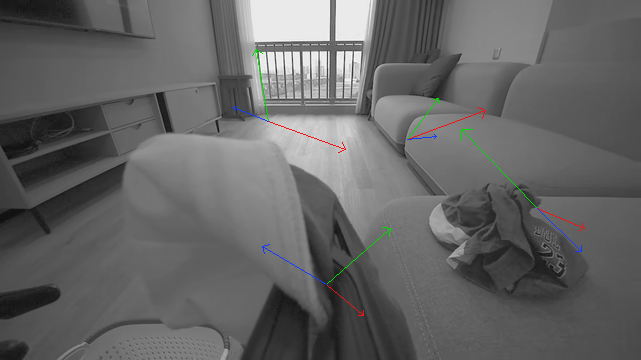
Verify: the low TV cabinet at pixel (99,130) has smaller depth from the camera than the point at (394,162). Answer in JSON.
{"estimate": true}
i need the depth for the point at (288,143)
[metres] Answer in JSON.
{"estimate_m": 2.33}
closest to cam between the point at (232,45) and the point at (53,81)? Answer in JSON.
{"estimate": "point at (53,81)"}
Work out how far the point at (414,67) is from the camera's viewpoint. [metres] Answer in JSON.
{"estimate_m": 2.70}
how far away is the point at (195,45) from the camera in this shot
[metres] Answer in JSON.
{"estimate_m": 2.83}
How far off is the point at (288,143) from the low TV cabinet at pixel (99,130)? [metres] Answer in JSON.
{"estimate_m": 1.35}
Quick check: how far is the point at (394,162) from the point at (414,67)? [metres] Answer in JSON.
{"estimate_m": 1.48}
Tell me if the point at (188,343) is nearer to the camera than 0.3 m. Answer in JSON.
{"estimate": false}
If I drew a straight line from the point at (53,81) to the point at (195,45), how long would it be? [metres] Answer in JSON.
{"estimate_m": 1.77}
